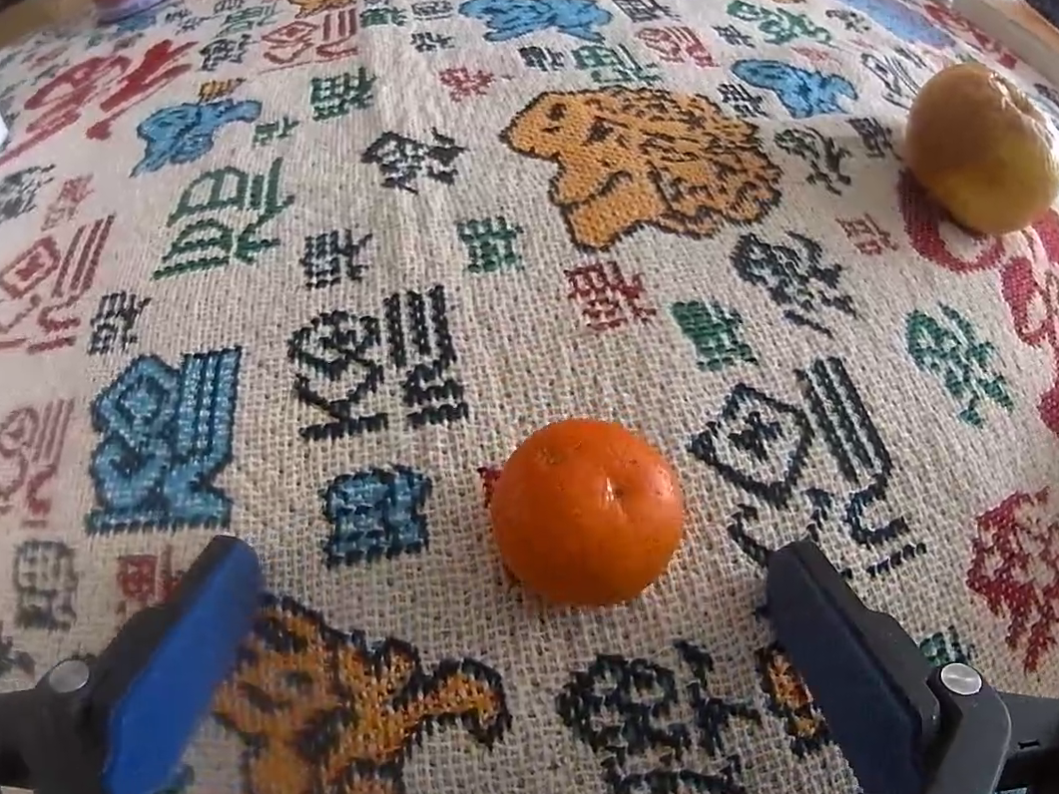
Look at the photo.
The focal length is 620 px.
If the image is given a quarter turn clockwise, would the small orange at x=589, y=526 end up below or above the wrinkled yellow apple at x=983, y=147?
[a] below
[b] above
[b] above
If the arm slides the wrinkled yellow apple at x=983, y=147 to the left in the image, does that move it toward or away from the small orange at x=589, y=526?
[a] away from
[b] toward
[b] toward
A laser rangefinder at the camera fires one pulse that strikes both the small orange at x=589, y=526 and the wrinkled yellow apple at x=983, y=147. Does the reflection off the small orange at x=589, y=526 come back earlier?
[a] yes
[b] no
[a] yes
